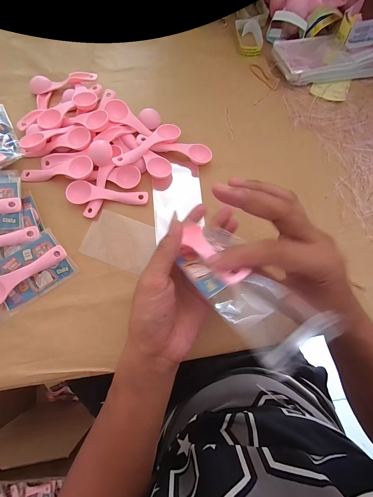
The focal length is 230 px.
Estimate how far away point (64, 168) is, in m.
0.321
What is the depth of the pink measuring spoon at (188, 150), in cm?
34.3
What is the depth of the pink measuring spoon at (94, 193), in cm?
32.4
